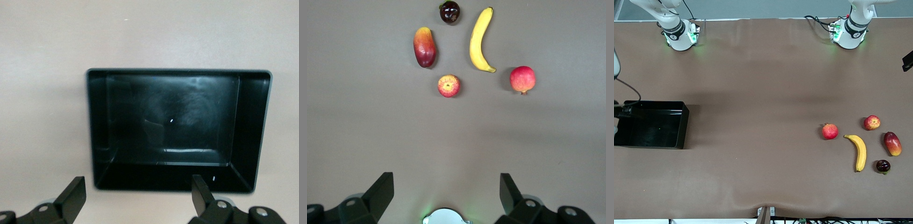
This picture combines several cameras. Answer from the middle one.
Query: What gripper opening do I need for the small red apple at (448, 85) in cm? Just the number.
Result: 6.9
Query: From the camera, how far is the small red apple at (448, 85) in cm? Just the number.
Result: 55.4
